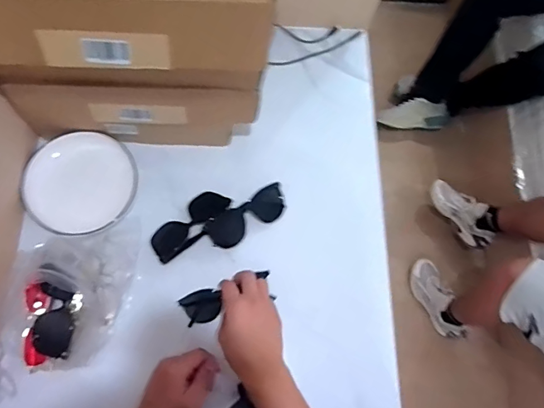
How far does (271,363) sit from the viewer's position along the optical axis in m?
0.504

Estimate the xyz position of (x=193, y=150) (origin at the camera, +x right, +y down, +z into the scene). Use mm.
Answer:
(-135, -92, 722)

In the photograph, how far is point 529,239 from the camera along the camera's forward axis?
55.41 inches

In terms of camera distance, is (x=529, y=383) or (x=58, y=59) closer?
(x=58, y=59)

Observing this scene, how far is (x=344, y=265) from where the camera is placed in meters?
0.678

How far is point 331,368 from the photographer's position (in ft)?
2.099

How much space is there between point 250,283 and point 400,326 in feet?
4.451

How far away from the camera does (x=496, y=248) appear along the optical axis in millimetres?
1504

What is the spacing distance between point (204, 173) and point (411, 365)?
1386mm

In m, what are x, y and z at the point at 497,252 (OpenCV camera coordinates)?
(0.757, 0.164, 1.503)

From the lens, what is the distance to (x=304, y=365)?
2.126 ft

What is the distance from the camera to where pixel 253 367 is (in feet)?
1.631

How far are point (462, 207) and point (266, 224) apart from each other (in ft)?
3.528

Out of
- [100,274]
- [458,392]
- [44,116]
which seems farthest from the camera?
[458,392]

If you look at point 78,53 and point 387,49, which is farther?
point 387,49

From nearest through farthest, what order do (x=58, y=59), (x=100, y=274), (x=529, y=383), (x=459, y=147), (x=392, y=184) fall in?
(x=58, y=59), (x=100, y=274), (x=529, y=383), (x=459, y=147), (x=392, y=184)

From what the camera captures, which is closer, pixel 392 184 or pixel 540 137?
pixel 540 137

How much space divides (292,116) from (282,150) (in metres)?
0.071

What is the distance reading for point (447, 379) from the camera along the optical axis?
5.148 ft

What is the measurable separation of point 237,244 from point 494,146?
1265 mm

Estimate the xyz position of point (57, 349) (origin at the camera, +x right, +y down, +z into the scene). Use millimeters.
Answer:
(-292, 198, 559)

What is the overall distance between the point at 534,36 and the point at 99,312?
1.630 metres

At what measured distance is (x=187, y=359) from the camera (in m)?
0.554
